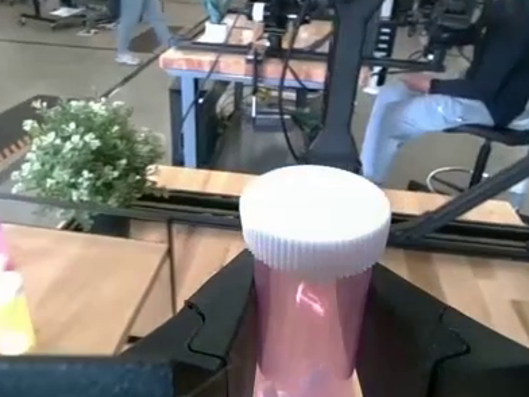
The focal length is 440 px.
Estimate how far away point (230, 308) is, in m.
0.07
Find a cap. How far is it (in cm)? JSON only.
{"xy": [315, 212], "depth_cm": 8.2}
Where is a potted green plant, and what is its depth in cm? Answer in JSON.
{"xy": [91, 160], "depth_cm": 52.3}
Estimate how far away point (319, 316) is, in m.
0.08
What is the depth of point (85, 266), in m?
0.39
